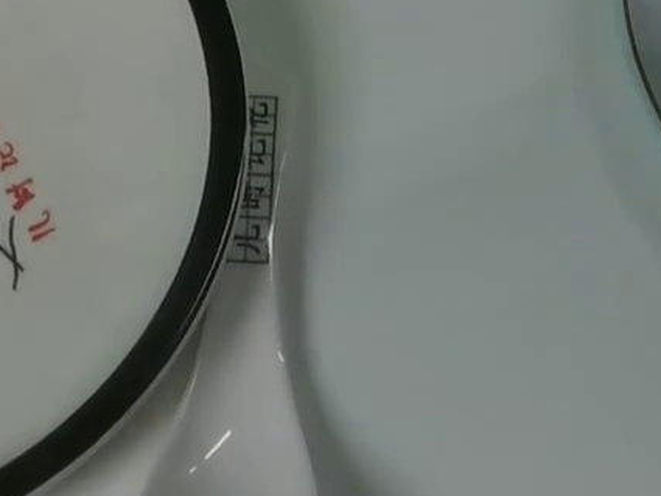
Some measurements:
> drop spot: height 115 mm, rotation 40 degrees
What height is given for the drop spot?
115 mm
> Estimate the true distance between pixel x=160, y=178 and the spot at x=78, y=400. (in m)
0.052 metres.
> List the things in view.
white disc with black rim, red and black writing, strip of marked cells, glossy white surface, part of a thin dark-edged object
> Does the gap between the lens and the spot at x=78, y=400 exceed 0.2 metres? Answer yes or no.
Yes.
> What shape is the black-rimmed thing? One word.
round
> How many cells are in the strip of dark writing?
four
